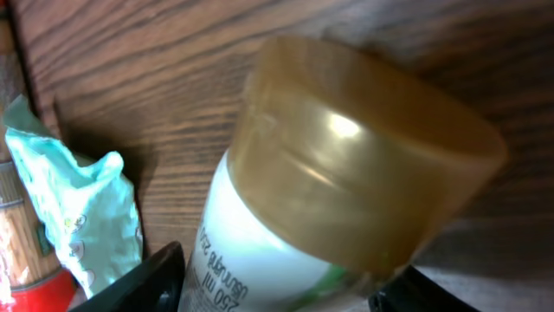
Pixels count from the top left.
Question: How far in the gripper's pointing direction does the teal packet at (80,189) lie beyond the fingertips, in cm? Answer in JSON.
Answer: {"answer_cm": 3.1}

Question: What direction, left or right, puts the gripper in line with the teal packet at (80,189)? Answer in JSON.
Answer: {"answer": "left"}

